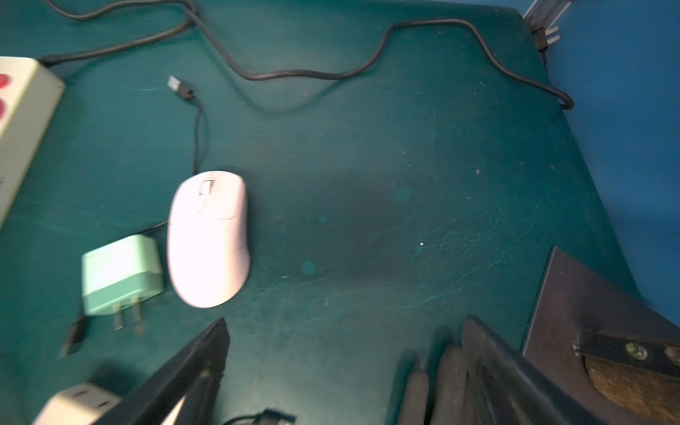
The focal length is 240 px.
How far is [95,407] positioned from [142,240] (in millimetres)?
107

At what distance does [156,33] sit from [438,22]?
401 mm

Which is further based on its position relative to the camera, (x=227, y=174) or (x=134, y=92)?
(x=134, y=92)

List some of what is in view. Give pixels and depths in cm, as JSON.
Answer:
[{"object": "pink mouse", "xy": [209, 238], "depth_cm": 19.7}, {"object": "green charger", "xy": [121, 272], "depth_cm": 18.8}, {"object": "mat", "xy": [368, 166], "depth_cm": 27.4}]

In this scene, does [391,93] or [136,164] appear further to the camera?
[391,93]

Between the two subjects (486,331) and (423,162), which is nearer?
(486,331)

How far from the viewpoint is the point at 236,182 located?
0.732 feet

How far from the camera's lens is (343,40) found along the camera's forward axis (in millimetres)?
341

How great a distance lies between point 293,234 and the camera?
9.36 inches

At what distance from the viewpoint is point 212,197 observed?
0.689 feet

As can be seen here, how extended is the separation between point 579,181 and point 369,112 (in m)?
0.273

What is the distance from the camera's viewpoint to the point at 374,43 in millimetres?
346

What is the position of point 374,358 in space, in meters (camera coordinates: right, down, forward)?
(0.030, 0.127, 0.206)

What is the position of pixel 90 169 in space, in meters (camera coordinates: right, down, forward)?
(-0.252, -0.028, 0.240)

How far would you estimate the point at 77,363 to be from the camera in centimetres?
18.6

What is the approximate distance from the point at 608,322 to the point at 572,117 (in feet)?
0.810

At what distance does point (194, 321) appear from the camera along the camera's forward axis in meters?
0.204

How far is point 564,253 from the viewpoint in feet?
0.842
